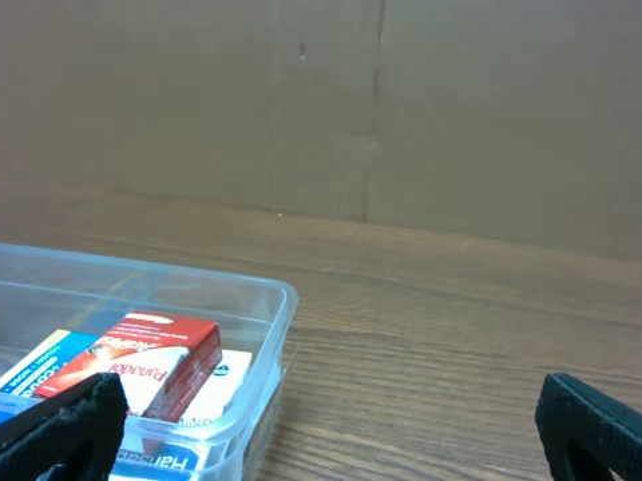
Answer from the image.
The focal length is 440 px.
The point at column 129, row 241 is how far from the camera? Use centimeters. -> 56.7 cm.
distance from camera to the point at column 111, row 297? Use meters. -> 0.329 m.
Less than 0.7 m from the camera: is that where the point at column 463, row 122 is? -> Yes.
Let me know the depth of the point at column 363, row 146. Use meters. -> 0.599 m.
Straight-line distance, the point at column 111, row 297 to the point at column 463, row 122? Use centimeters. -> 45.3 cm.
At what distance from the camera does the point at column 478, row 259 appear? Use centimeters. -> 54.7 cm.
